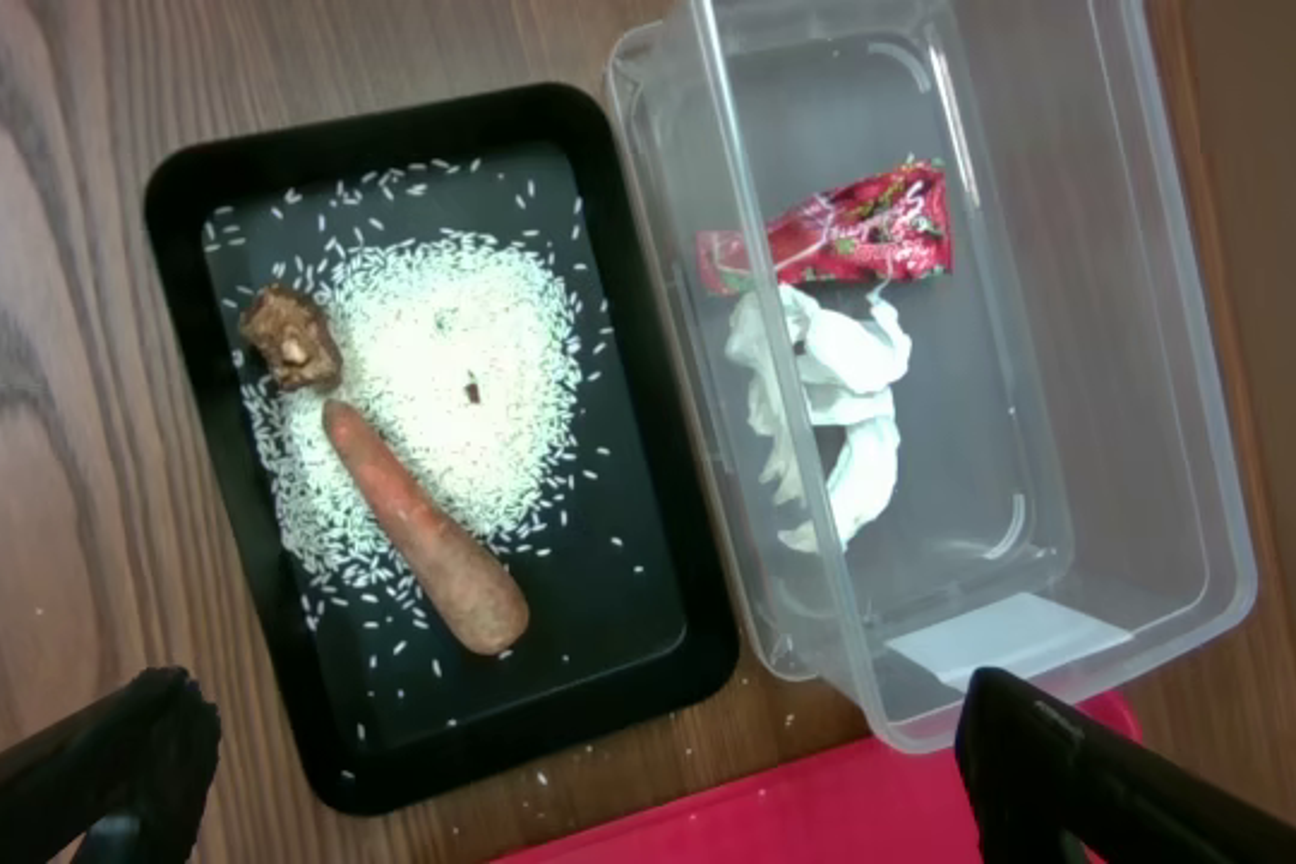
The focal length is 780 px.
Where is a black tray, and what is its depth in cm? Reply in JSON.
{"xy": [625, 649], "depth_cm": 37.2}
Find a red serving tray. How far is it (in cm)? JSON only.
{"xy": [865, 805], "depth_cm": 39.9}
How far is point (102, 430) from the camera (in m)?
0.326
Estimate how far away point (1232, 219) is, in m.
0.455
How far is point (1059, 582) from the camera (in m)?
0.405
